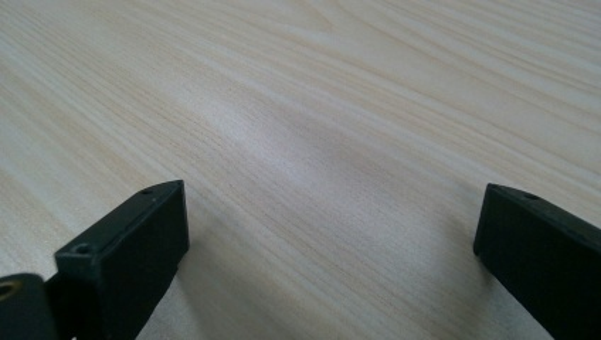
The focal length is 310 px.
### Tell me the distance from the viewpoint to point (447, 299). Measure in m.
0.093 metres

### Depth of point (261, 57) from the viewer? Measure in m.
0.137 metres

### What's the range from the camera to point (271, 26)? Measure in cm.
14.6 centimetres

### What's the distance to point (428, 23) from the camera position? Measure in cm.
14.7 centimetres

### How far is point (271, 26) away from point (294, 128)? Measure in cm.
5.9 centimetres

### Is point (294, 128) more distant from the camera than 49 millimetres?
yes

